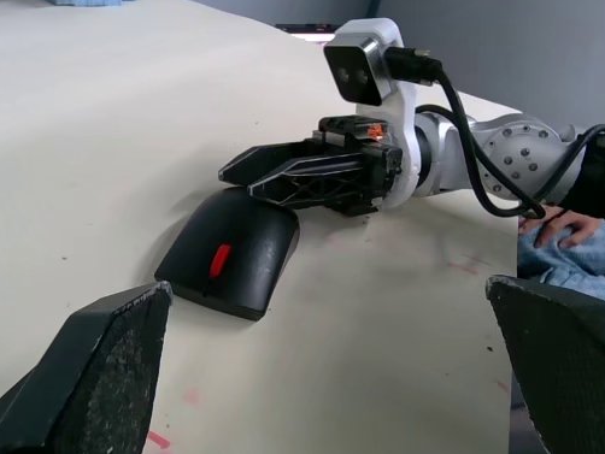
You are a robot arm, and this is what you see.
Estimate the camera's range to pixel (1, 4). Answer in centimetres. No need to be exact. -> About 64 cm.
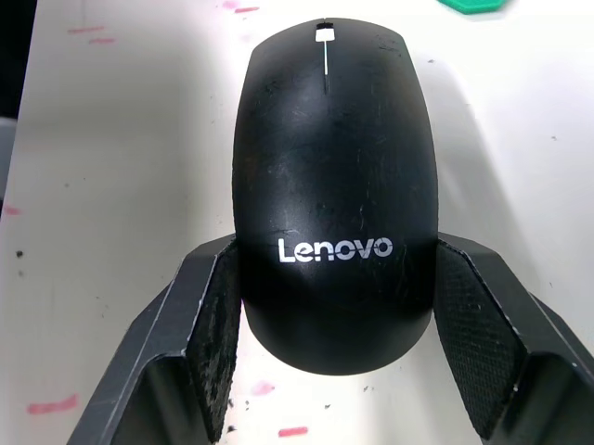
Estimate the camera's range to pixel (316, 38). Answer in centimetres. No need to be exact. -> About 10 cm.
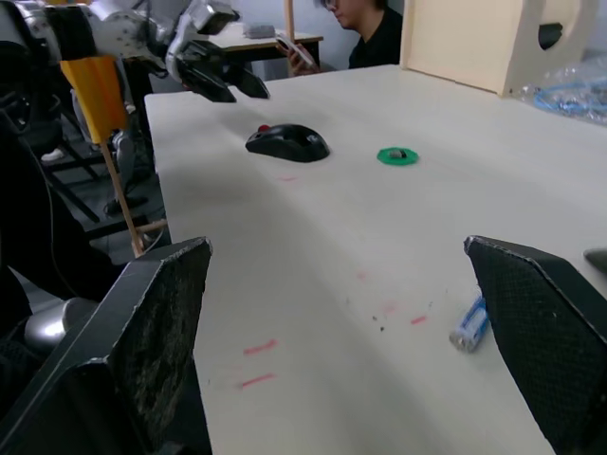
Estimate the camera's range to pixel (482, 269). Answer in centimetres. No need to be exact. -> About 10 cm.
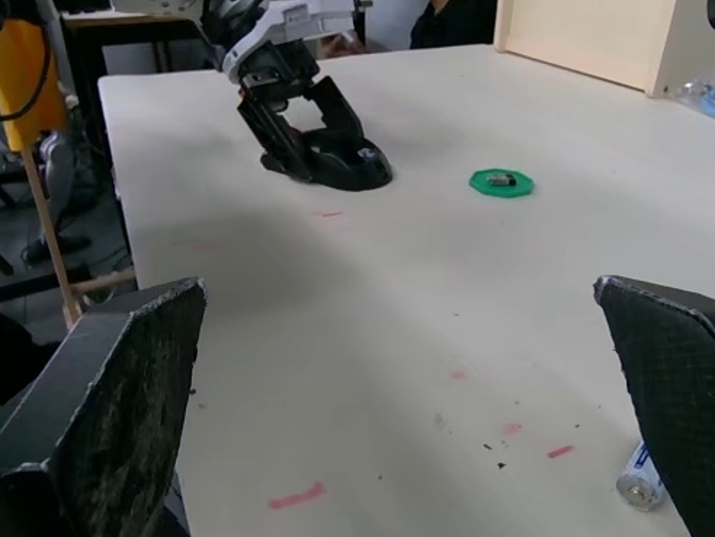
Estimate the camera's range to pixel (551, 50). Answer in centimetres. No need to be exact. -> About 80 cm.
